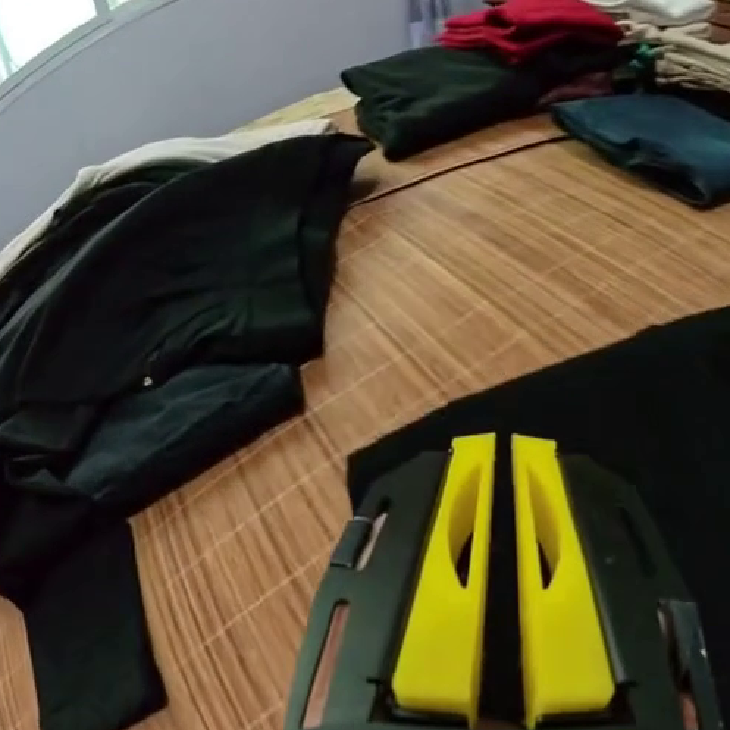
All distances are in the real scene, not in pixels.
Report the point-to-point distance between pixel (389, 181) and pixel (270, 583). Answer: 71.1 cm
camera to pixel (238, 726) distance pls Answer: 26.2 cm
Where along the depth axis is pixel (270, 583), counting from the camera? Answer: 33.8 cm
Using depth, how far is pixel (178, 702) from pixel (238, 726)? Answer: 7.3 cm
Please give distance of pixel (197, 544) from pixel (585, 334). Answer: 46.8 cm
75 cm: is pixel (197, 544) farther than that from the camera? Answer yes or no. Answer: no
